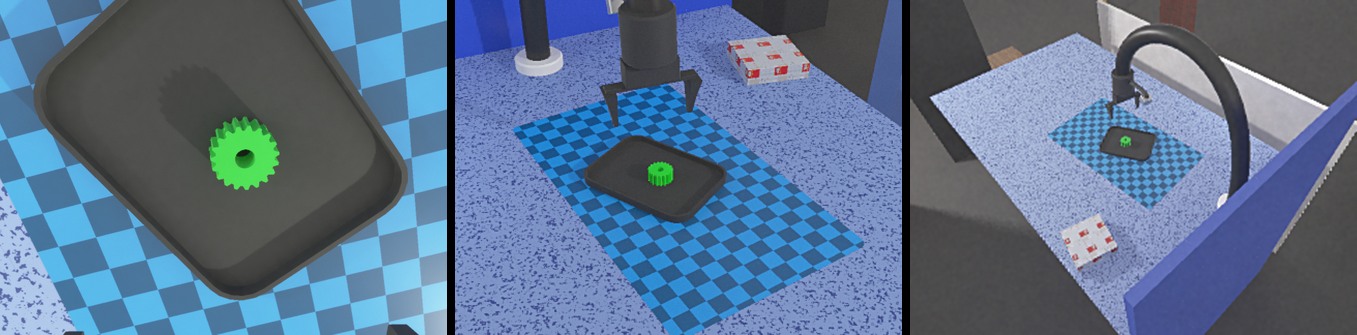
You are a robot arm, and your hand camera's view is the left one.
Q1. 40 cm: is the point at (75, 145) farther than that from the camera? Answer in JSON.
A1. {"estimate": false}

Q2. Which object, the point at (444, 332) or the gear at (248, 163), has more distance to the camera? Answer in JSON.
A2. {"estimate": "point at (444, 332)"}

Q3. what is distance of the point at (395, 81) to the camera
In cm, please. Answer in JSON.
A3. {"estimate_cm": 23.6}

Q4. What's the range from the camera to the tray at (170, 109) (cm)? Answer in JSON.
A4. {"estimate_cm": 22.9}

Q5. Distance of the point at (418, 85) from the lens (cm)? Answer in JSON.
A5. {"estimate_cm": 23.8}

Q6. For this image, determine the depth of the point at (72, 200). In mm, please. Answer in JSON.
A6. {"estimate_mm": 249}

